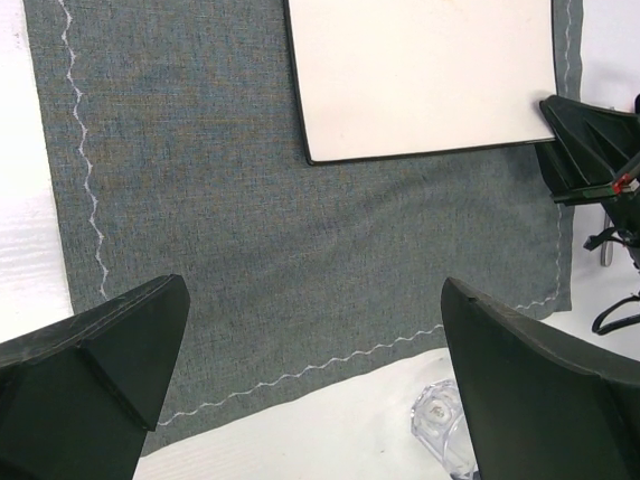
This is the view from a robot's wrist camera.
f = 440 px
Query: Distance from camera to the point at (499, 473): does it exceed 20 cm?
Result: No
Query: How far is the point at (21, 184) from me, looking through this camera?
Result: Approx. 25.8 cm
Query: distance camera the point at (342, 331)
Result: Approx. 36.9 cm
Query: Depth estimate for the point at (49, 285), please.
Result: Approx. 27.2 cm
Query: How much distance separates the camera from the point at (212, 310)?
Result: Approx. 31.6 cm
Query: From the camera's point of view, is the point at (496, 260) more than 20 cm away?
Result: Yes
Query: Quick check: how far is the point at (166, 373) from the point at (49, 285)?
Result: Approx. 18.3 cm
